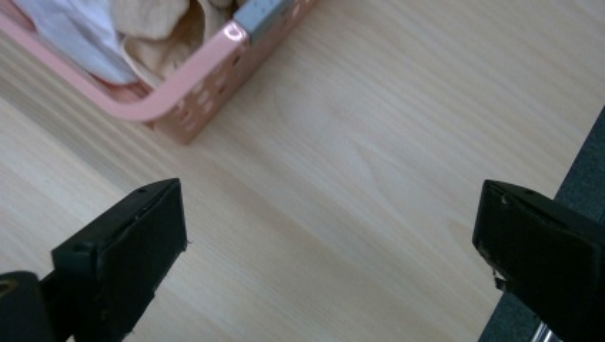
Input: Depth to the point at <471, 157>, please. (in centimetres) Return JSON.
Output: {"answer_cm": 22.8}
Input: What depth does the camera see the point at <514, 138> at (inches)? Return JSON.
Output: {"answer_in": 9.2}
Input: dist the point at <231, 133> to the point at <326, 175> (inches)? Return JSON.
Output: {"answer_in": 2.8}
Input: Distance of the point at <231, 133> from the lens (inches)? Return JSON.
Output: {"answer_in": 8.4}
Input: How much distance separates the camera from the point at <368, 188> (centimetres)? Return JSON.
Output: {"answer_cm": 21.6}
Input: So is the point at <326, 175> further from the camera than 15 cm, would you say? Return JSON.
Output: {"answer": true}
